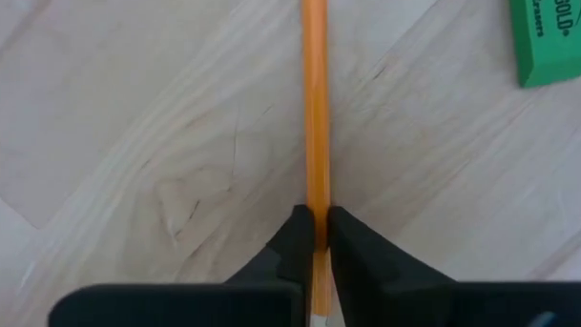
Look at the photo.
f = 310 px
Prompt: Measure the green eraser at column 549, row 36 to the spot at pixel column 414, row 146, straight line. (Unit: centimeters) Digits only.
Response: 4.4

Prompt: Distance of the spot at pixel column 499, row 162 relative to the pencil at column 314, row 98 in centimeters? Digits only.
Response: 5.8

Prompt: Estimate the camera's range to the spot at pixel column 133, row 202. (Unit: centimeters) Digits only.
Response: 9.9

